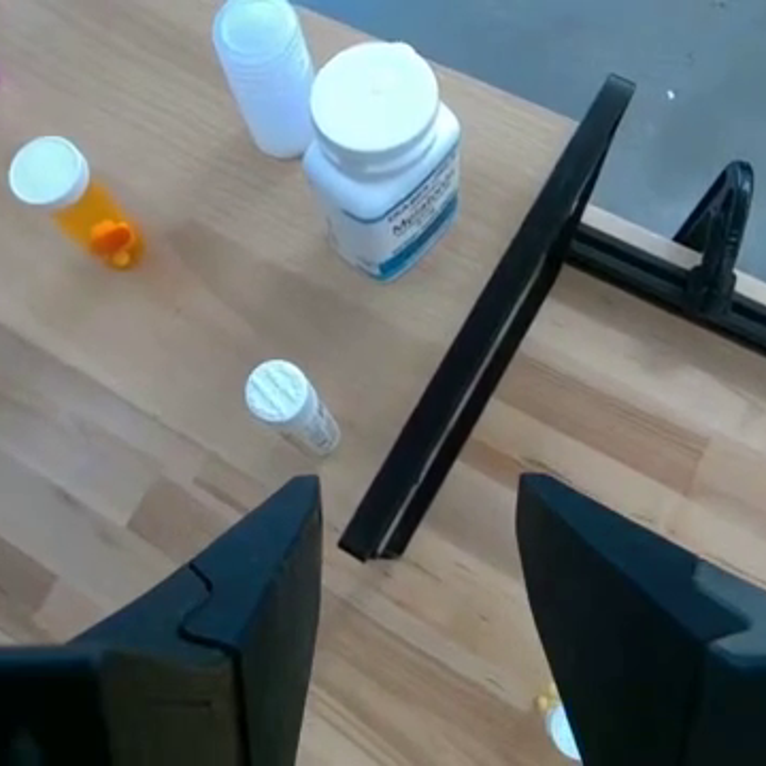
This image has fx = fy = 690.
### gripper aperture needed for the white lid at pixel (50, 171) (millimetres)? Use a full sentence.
Edge to edge, the white lid at pixel (50, 171) spans 28 mm.

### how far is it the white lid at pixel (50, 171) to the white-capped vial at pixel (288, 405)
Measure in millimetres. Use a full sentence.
The distance separating the white lid at pixel (50, 171) and the white-capped vial at pixel (288, 405) is roughly 125 mm.

